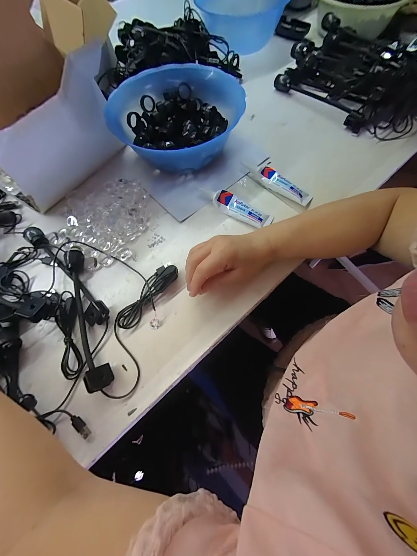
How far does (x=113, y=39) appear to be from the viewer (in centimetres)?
57.0

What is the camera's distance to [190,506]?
0.488ft

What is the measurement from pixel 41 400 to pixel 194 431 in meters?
0.771

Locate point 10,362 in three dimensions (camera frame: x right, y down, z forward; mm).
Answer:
(-274, 116, 297)

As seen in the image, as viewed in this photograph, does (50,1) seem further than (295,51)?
No

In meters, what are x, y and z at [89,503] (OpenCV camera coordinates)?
(-0.085, 0.162, 0.153)

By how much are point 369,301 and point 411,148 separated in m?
0.389

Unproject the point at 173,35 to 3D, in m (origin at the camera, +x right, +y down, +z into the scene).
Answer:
(-0.070, -0.491, 0.434)

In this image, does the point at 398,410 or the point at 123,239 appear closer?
the point at 398,410

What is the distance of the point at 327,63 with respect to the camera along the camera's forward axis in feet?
1.639

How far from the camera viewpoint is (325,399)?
21.7 cm

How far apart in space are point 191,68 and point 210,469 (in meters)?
1.209

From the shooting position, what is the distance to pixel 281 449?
172 millimetres

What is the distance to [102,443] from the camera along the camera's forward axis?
0.872ft

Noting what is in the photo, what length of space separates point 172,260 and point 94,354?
0.588 feet

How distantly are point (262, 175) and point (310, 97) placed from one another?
0.261 metres

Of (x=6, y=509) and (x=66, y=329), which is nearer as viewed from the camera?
(x=6, y=509)

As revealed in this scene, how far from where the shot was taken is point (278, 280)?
1.103 ft

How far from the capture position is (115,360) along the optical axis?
0.299m

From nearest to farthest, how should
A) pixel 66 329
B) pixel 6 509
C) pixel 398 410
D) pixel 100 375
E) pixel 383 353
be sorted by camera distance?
pixel 6 509 → pixel 398 410 → pixel 383 353 → pixel 100 375 → pixel 66 329

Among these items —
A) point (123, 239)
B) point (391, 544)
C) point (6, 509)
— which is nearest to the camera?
point (391, 544)

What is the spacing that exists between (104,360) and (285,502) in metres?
0.256

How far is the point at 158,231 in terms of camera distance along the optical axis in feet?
1.244
